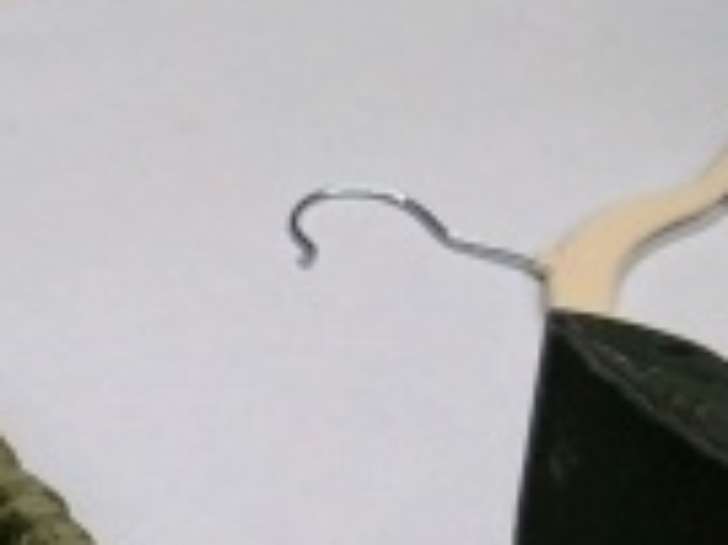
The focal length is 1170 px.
Which would the camera see as farther away: the spot at pixel (364, 272) or the spot at pixel (498, 186)? Reply in plain English.
Between the spot at pixel (364, 272) and the spot at pixel (498, 186), the more distant from the lens is the spot at pixel (498, 186).
Which would the camera see as farther away: the spot at pixel (622, 412) or the spot at pixel (35, 439)? Reply in plain English.
Between the spot at pixel (622, 412) and the spot at pixel (35, 439), the more distant from the lens is the spot at pixel (35, 439).
Which would the camera see as farther away: the spot at pixel (444, 353) or the spot at pixel (132, 423)? Reply in plain English.
Between the spot at pixel (444, 353) and the spot at pixel (132, 423), the more distant from the lens is the spot at pixel (444, 353).
What's the straight distance from the spot at pixel (498, 186) over to the spot at pixel (622, 412)? Reply in plain English.
Taking depth into account, the spot at pixel (498, 186) and the spot at pixel (622, 412) are 0.341 metres apart.
From this vantage point, how far off is the spot at pixel (2, 8)? Reply in plain English.
The estimated depth of the spot at pixel (2, 8) from the camera is 0.497 metres.
